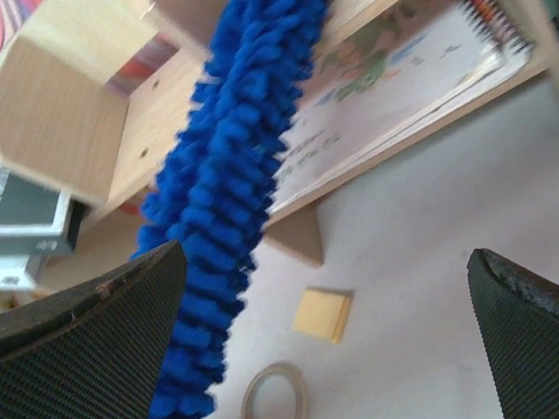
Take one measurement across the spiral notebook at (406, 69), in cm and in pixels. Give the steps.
Physical size ≈ 23.0 cm
Edge pixels: (288, 149), (500, 8)
Size in the image = √((500 − 288)² + (149 − 8)²) = 255 px
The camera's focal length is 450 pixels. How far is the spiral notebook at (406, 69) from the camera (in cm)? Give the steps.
Distance = focal length × physical size / size in the image = 450 × 23.0 / 255 = 40.6 cm
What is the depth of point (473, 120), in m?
0.510
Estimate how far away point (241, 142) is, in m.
0.240
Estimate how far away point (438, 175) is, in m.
0.509
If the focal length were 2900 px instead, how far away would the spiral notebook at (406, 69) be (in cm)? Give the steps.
Distance = focal length × physical size / size in the image = 2900 × 23.0 / 255 = 261.6 cm
